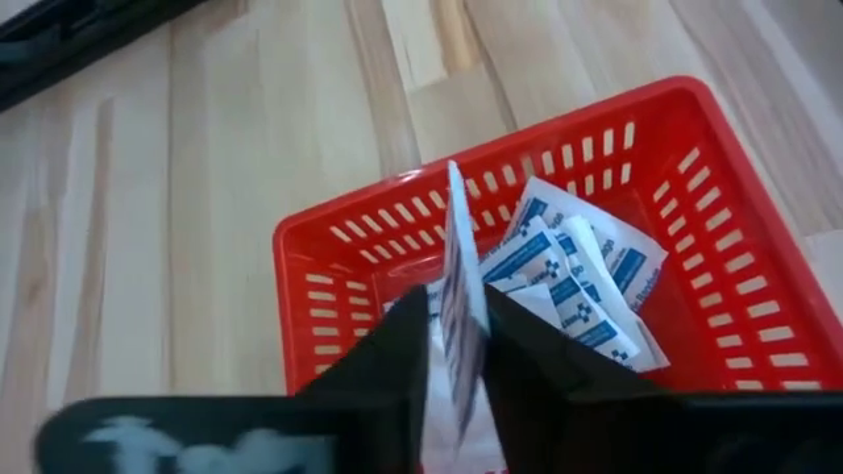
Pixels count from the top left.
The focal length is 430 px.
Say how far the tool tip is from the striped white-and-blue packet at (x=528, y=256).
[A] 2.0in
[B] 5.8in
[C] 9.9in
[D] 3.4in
A
